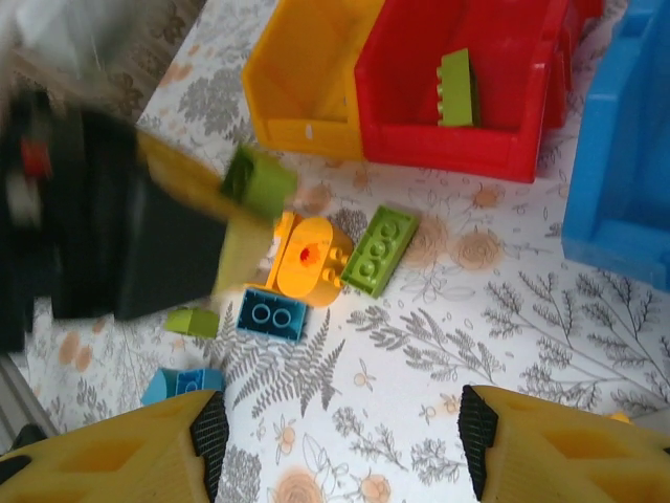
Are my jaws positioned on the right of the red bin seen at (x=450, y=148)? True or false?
False

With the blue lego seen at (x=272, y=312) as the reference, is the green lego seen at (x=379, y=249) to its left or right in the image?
Right

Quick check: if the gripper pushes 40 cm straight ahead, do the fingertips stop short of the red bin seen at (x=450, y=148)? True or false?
False

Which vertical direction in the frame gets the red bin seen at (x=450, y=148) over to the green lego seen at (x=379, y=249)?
Down

